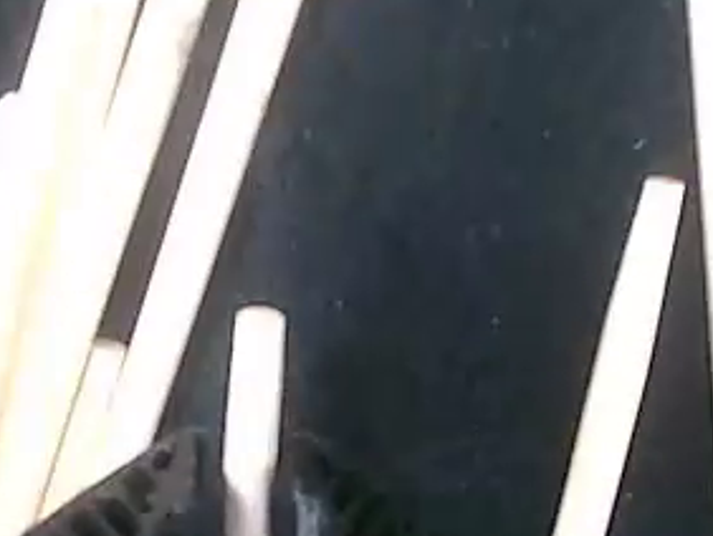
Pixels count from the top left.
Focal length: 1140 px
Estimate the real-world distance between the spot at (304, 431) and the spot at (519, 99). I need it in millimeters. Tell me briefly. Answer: Roughly 44 millimeters.
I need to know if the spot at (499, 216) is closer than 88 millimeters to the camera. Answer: No.
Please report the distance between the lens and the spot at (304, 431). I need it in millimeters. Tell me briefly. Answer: Close to 130 millimeters.
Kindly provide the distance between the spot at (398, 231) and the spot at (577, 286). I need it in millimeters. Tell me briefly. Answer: Around 20 millimeters.
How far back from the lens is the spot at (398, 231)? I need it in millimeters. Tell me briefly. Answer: It's 122 millimeters away.
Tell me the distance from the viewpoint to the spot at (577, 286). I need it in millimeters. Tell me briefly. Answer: Roughly 124 millimeters from the viewpoint.
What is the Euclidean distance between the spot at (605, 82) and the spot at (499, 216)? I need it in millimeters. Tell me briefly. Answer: About 17 millimeters, straight-line.
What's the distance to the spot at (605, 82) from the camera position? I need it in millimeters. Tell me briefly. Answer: 117 millimeters from the camera.
